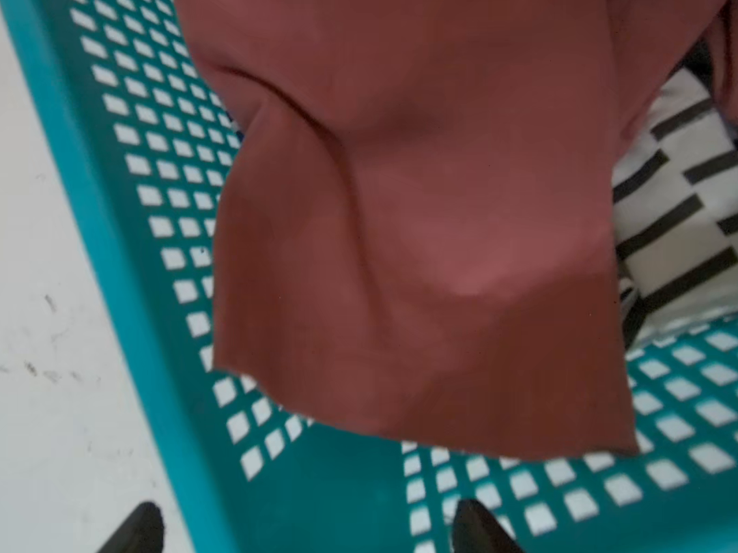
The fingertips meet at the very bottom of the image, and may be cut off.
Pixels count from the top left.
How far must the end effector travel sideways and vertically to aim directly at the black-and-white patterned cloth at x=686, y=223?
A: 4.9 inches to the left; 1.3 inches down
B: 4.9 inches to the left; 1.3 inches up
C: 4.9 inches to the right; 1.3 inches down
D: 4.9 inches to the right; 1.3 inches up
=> D
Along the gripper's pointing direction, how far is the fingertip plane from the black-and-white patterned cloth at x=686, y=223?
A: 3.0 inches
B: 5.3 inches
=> A
